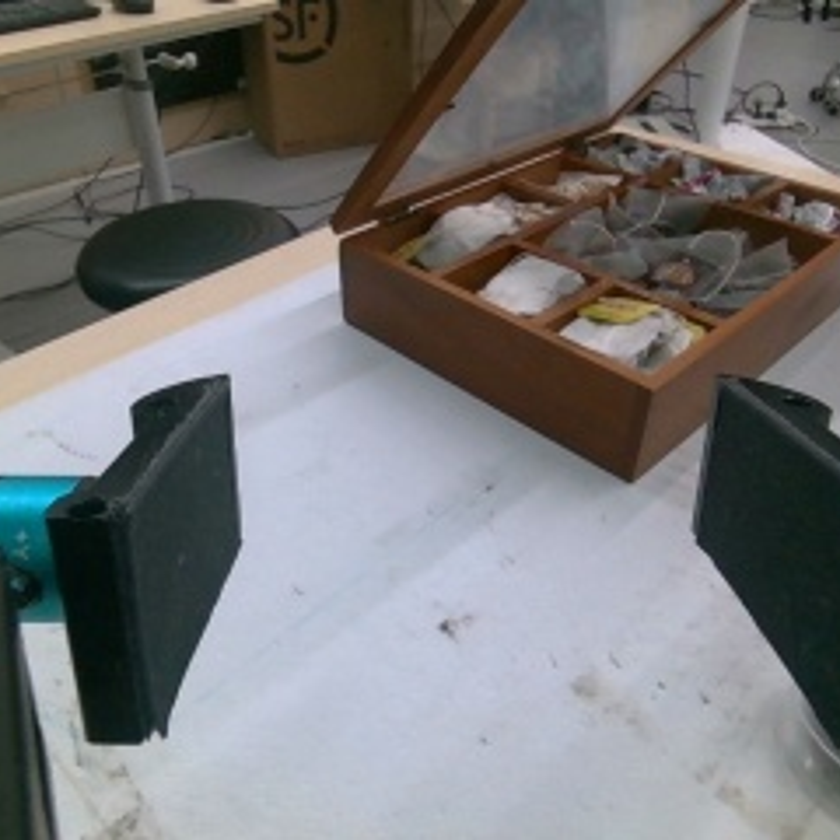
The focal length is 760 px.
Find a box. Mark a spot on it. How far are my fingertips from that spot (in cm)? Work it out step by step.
Where the fingertips would meet: at (467, 469), depth ≈ 11.4 cm
Box: at (547, 64), depth ≈ 40.4 cm
Ahead = object depth - fingertip depth = 40.4 - 11.4 = 29.0 cm
Right of the fingertips ≈ 6.8 cm
Down from the fingertips ≈ -19.7 cm
Straight-line distance = √(ahead² + right² + down²) = √(29.0² + 6.8² + (-19.7)²) = 35.7 cm
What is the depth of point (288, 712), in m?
0.247
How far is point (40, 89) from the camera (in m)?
2.044
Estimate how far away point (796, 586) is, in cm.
8.8
